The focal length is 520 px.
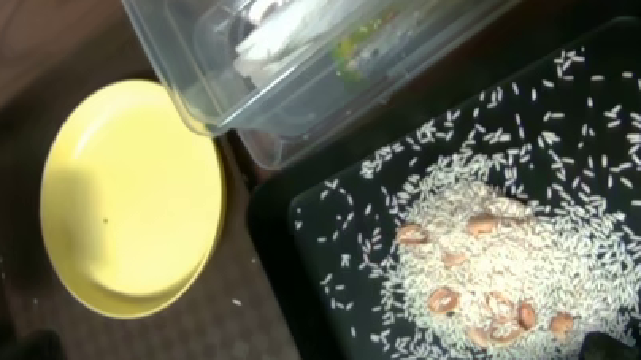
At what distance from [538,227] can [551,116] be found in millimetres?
64

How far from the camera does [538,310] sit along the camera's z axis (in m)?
0.291

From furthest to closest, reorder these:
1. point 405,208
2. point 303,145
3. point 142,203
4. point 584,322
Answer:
point 142,203 → point 303,145 → point 405,208 → point 584,322

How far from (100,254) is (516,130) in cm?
33.4

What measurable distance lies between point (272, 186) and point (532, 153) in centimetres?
16.4

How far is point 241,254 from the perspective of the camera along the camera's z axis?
0.373 meters

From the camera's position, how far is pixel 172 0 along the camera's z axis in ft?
1.089

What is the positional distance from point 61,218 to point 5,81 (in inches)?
6.65

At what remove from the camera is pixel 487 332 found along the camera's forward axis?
301 mm

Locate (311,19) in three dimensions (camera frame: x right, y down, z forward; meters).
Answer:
(-0.006, -0.106, 0.342)

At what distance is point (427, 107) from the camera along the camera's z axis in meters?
0.324

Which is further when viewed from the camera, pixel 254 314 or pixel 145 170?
pixel 145 170

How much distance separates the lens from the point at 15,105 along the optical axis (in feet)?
1.608

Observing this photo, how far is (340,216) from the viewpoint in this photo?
0.345m

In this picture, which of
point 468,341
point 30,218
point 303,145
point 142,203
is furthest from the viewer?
point 30,218

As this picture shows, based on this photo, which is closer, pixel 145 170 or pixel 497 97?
pixel 497 97

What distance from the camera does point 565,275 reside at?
287 millimetres

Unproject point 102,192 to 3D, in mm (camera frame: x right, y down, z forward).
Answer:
(-183, 11, 430)

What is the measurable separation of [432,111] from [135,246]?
0.834 feet

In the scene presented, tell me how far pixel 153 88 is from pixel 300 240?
0.554 ft

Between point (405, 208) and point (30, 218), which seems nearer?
point (405, 208)

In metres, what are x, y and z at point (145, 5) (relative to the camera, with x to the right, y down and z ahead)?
(-0.105, -0.104, 0.307)

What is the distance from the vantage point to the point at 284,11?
346mm
